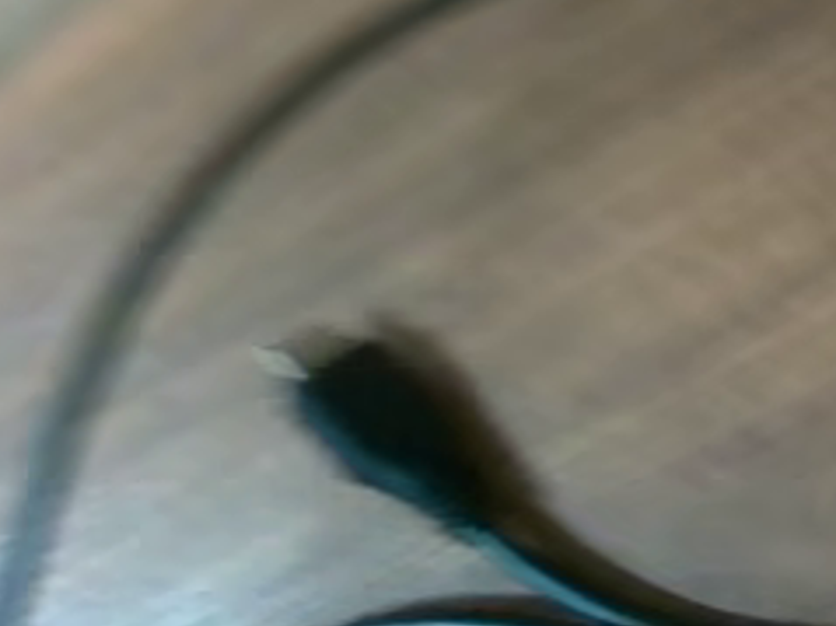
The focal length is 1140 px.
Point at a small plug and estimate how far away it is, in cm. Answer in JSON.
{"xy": [379, 407], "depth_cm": 21.5}
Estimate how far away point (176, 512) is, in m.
0.232
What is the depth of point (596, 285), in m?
0.202
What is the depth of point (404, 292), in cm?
22.1
